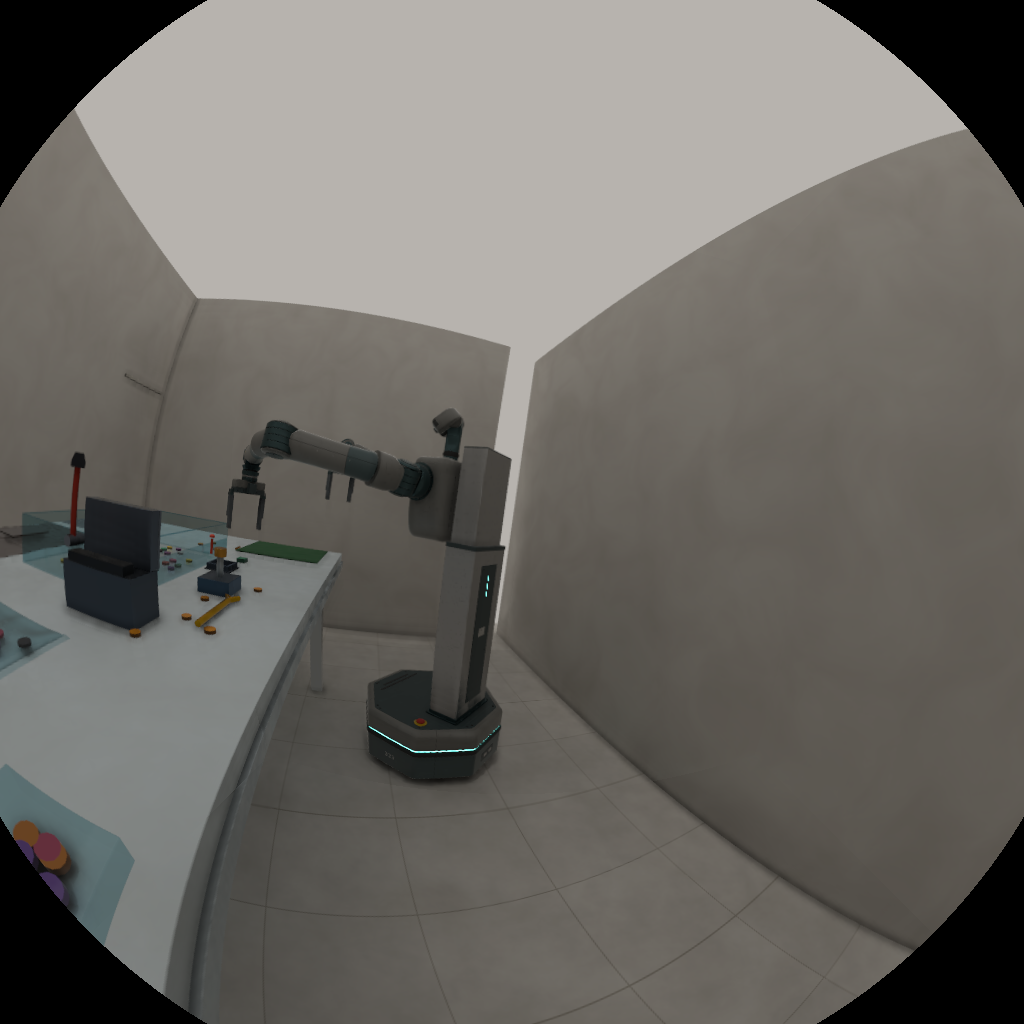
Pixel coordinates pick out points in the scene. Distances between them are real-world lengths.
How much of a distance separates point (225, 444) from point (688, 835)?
350.0 cm

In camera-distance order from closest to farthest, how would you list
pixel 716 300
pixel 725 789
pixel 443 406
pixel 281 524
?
pixel 725 789 < pixel 716 300 < pixel 281 524 < pixel 443 406

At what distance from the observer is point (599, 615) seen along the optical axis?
178.1cm

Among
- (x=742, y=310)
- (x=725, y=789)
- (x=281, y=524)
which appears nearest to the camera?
(x=725, y=789)

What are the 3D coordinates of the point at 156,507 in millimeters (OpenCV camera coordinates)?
(-2810, -36, 1846)

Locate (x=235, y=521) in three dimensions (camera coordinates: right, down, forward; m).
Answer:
(-2.071, 0.071, 2.137)

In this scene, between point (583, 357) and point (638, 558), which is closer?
point (638, 558)

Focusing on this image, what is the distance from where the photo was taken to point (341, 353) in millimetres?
2378

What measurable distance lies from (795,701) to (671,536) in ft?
2.74

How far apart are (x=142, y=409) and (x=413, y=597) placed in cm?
267.2

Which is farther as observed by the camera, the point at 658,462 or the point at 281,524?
the point at 281,524

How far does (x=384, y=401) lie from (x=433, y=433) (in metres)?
0.46

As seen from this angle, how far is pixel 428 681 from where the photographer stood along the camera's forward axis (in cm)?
146.9

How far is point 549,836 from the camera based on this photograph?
2.803 ft

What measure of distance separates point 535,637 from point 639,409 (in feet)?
5.36

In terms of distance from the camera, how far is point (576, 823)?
92.3 centimetres

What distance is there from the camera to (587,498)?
205.7 cm

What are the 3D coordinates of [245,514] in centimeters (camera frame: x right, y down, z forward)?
(-198.7, 1.9, 216.8)

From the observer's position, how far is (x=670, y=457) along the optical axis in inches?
57.62

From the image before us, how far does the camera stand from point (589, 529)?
78.50 inches

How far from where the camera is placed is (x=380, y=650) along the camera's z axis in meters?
2.26

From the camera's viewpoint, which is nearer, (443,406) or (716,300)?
(716,300)

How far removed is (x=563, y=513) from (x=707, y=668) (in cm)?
137.9
